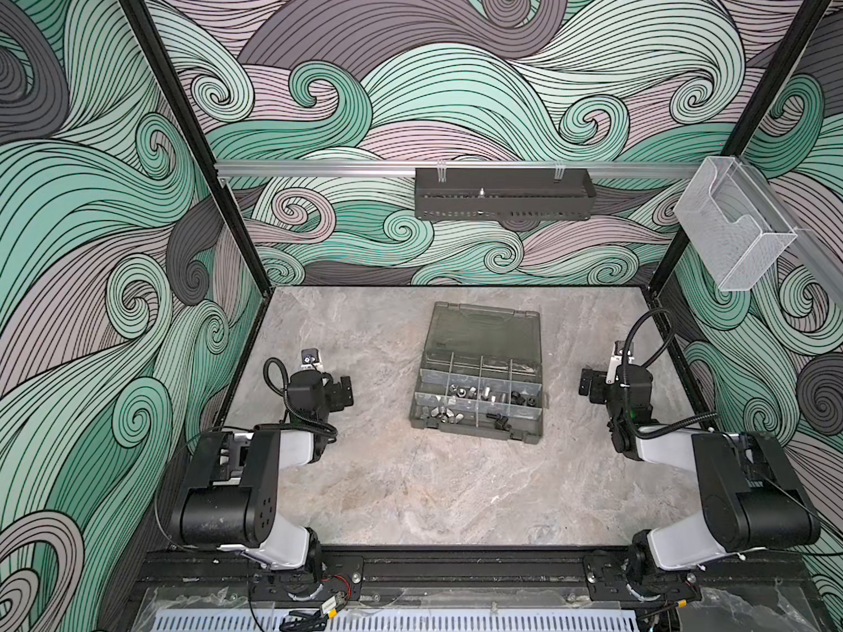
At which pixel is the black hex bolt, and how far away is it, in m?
(501, 424), 0.934 m
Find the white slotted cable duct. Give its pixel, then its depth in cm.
(333, 622), 71.2 cm
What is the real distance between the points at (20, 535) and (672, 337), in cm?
138.9
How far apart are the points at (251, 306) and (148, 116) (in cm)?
53.8
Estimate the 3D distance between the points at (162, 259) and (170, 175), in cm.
17.9
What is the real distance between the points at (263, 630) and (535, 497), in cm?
54.5
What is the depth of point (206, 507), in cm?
44.7
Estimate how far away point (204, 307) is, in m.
0.965
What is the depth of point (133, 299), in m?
0.751
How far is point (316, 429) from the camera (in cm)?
71.6
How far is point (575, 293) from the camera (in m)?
1.224
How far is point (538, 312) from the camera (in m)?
1.176
